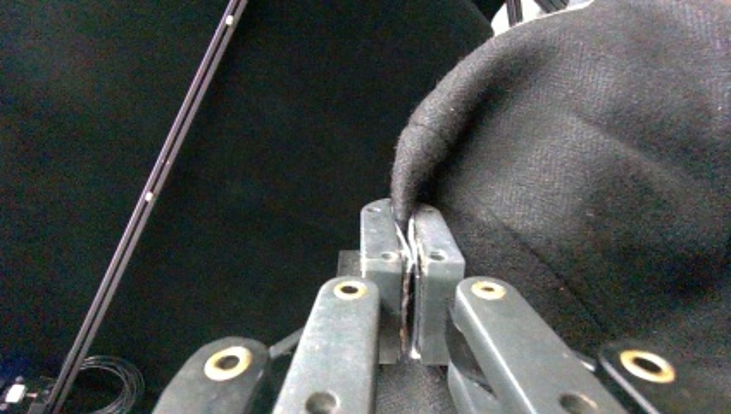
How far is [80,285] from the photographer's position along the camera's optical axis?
1.039 m

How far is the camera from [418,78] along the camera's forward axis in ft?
4.084

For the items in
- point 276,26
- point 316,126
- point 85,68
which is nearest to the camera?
point 85,68

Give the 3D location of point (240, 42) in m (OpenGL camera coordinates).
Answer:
(-0.340, 0.449, -1.021)

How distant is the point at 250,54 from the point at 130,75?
12.09 inches

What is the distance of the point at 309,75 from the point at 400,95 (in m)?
0.310

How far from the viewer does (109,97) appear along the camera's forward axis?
939mm

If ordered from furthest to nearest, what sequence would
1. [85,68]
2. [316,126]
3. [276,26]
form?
[316,126] → [276,26] → [85,68]

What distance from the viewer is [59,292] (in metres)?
1.028

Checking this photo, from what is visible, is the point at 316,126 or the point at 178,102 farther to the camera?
the point at 316,126

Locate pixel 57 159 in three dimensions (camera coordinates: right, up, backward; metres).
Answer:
(-0.775, 0.119, -0.937)

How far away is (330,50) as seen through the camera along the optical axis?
1118mm

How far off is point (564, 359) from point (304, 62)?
1.154 m

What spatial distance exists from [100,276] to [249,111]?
0.629 meters

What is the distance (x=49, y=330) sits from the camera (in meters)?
1.049

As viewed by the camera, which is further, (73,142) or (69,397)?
(69,397)

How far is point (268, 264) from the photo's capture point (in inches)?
48.46

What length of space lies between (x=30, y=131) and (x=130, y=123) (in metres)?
0.215

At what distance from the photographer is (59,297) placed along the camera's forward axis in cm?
103.1

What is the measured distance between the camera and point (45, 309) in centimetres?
102.9

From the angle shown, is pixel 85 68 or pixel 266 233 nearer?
pixel 85 68

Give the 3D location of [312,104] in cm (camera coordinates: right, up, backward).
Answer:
(-15.8, 31.1, -114.2)

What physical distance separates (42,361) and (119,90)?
2.653ft
